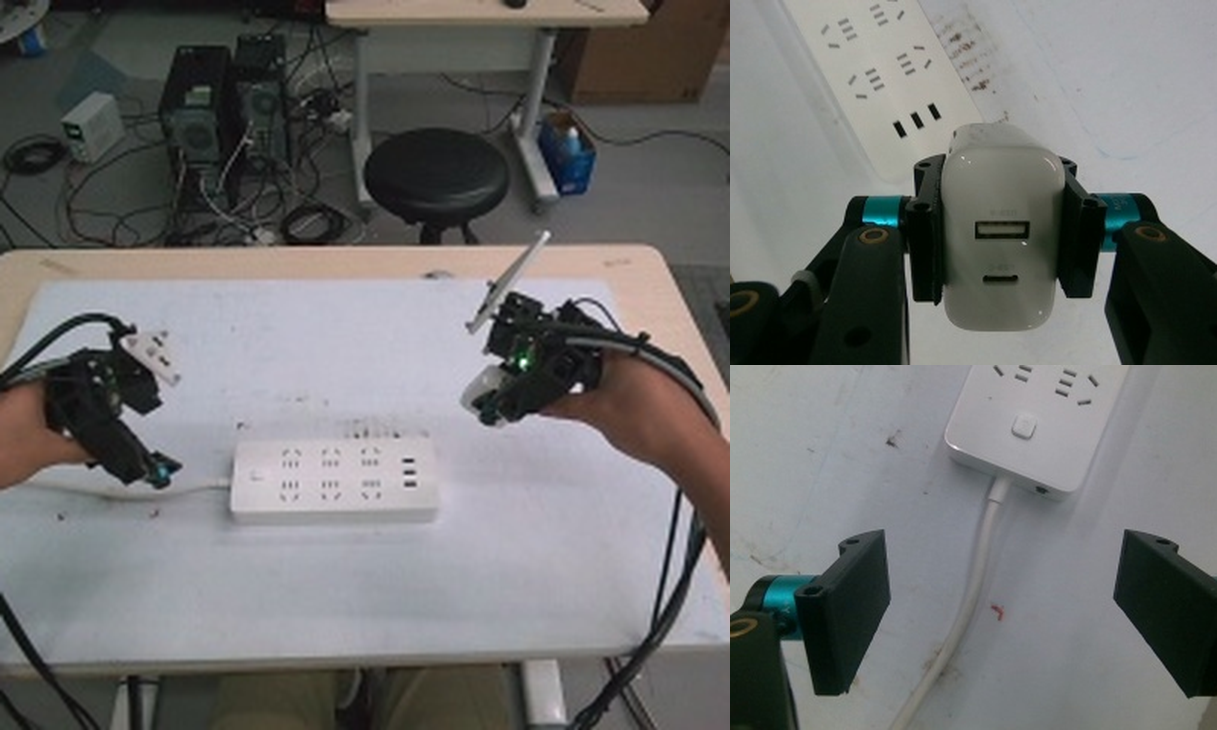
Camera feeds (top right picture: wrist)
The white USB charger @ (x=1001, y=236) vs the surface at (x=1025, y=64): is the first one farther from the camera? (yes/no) no
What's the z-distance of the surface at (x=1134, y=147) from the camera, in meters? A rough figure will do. 0.29 m
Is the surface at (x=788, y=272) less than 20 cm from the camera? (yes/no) no
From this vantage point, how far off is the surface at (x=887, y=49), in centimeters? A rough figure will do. 24 cm
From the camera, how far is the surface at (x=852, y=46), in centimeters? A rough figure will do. 23 cm
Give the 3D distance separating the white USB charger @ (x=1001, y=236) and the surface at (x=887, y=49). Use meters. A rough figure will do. 0.20 m
